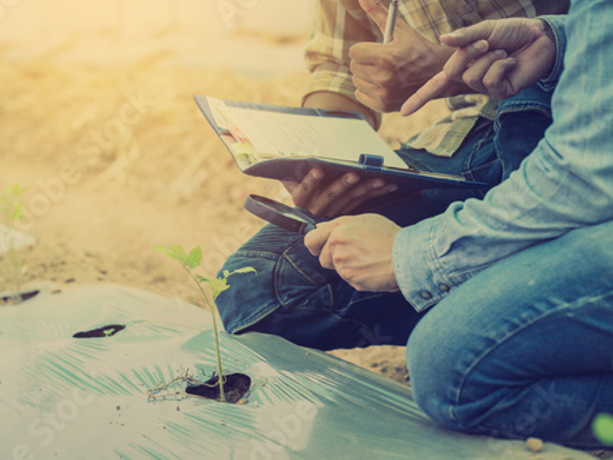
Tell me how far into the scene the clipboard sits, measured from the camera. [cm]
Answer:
99.7 cm
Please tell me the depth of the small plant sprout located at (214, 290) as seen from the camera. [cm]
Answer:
95.2 cm
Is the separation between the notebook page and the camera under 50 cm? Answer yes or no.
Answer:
no
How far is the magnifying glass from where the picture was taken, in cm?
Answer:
95.7 cm
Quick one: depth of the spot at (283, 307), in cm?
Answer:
105.6 cm
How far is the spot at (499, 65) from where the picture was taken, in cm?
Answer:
86.3 cm
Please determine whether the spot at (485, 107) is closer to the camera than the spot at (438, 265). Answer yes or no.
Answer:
no
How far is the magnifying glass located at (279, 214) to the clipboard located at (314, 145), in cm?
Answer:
9.2 cm
